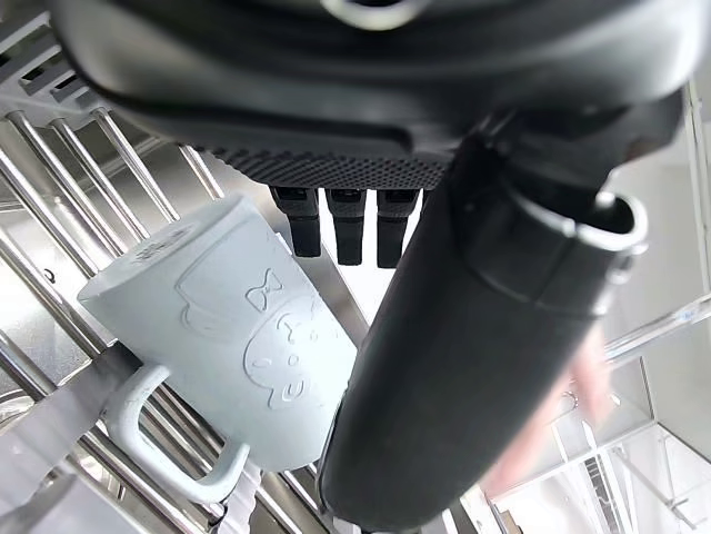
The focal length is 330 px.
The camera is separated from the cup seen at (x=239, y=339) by 13.4 cm.
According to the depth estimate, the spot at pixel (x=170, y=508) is 14.9 cm from the camera.
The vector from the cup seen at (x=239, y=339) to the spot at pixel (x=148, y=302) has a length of 3.5 cm.
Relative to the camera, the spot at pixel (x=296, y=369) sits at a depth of 14.5 cm.
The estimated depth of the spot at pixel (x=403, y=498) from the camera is 6.9 cm.
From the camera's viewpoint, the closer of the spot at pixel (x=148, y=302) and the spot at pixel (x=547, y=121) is the spot at pixel (x=547, y=121).
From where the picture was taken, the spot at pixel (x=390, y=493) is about 6.9 cm away.
